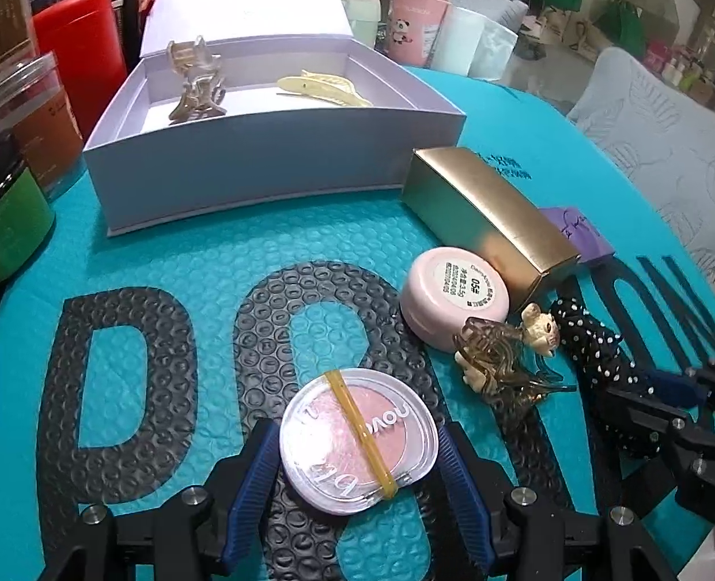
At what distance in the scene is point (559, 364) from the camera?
0.522 feet

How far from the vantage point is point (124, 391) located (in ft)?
0.386

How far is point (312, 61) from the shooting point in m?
0.326

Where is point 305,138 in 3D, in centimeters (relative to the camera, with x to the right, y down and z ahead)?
(-2.8, -8.3, 17.7)

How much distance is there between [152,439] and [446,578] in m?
0.120

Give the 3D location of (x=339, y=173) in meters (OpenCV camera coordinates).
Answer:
(-0.011, -0.070, 0.204)

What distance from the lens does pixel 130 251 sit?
16.5 centimetres

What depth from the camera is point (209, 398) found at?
4.86 inches

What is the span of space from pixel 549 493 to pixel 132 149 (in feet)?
0.820

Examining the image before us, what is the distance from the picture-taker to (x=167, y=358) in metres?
0.131

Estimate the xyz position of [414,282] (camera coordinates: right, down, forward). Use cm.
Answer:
(2.4, -0.4, 15.0)

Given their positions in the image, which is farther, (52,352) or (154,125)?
(154,125)

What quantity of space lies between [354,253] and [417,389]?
7.8 cm

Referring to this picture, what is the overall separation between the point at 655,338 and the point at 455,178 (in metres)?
0.189

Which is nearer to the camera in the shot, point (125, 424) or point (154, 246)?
point (125, 424)

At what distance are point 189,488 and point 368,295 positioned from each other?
0.381 ft

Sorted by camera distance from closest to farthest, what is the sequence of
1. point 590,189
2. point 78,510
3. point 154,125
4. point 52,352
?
point 78,510
point 52,352
point 154,125
point 590,189

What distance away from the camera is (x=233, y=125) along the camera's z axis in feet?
0.514

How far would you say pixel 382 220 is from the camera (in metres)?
0.203

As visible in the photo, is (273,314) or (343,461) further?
(273,314)

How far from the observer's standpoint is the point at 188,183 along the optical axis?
0.558ft

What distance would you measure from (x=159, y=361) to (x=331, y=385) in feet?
0.244

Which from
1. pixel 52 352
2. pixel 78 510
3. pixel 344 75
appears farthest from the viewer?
pixel 344 75
